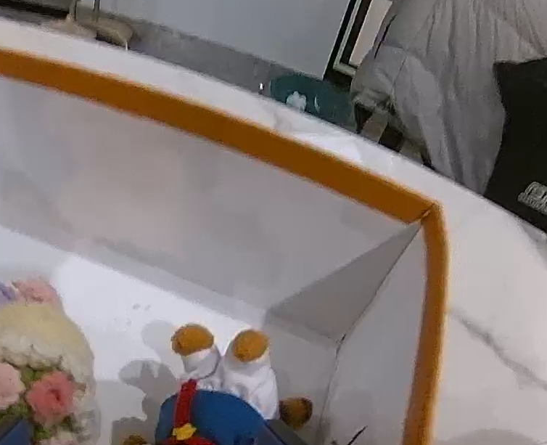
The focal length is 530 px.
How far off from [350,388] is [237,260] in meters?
0.09

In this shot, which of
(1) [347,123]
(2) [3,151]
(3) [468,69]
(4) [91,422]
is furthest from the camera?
(1) [347,123]

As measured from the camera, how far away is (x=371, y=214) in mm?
240

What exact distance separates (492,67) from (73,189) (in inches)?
24.76

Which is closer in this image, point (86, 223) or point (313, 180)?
point (313, 180)

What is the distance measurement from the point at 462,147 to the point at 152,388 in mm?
650

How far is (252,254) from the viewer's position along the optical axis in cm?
27.4

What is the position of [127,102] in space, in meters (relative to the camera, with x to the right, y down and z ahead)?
(-0.062, -0.054, 0.230)

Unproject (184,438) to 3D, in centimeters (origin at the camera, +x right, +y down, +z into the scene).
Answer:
(-3.2, 8.2, 19.4)

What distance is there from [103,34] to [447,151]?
1.32 meters

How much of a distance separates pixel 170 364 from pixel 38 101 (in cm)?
14.5

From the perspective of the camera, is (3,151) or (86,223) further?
(86,223)

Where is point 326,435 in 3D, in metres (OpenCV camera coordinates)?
(0.027, 0.096, 0.239)

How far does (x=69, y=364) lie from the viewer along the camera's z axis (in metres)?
0.17

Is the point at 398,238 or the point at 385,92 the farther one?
the point at 385,92

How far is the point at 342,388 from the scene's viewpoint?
0.827 ft

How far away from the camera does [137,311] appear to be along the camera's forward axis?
27.8cm

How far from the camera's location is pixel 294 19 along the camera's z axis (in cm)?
174.8

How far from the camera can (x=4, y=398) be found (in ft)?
0.51

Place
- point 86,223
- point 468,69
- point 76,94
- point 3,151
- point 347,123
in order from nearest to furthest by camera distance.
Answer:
point 76,94, point 3,151, point 86,223, point 468,69, point 347,123

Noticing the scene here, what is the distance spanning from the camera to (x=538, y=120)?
0.66 m

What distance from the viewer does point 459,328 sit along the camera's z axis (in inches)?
13.68

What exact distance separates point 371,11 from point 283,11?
0.953ft
